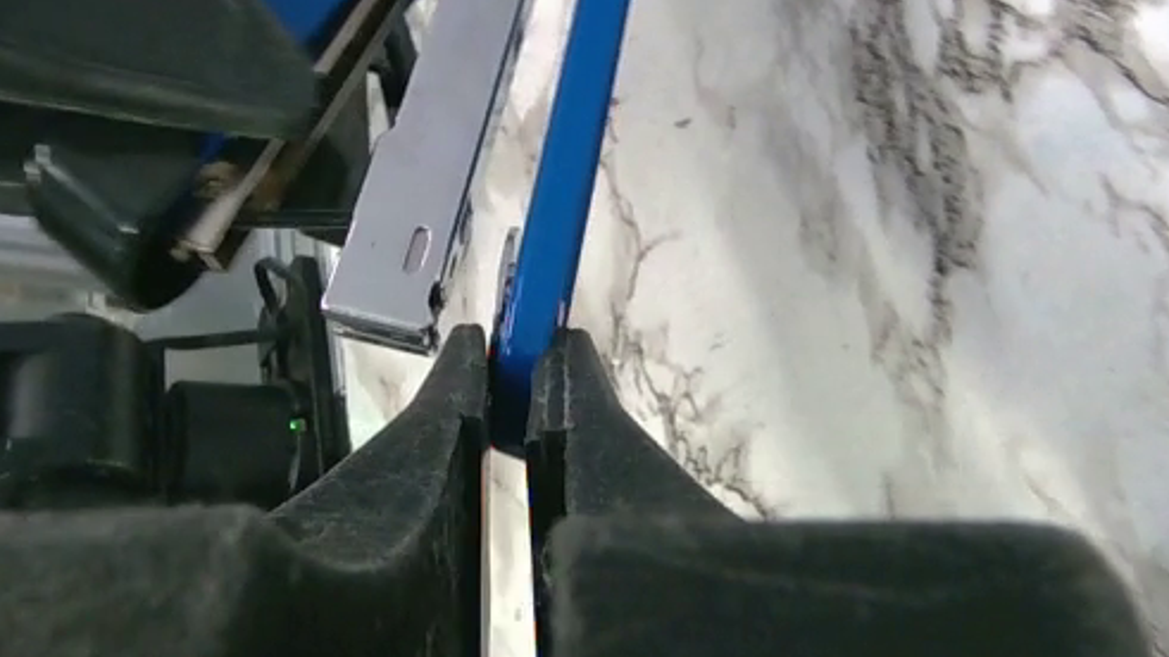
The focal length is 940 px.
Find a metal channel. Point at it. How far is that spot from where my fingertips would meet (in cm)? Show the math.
Where the fingertips would meet: at (523, 341), depth ≈ 14.9 cm
Metal channel: at (405, 243), depth ≈ 13.8 cm
Forward = object depth − fingertip depth = 13.8 − 14.9 = -1.1 cm
Right of the fingertips ≈ -1.7 cm
Down from the fingertips ≈ -1.6 cm
Total distance = √(forward² + right² + down²) = √((-1.1)² + (-1.7)² + (-1.6)²) = 2.6 cm
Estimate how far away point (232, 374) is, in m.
0.502
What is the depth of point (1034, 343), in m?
0.175
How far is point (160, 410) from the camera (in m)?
0.406
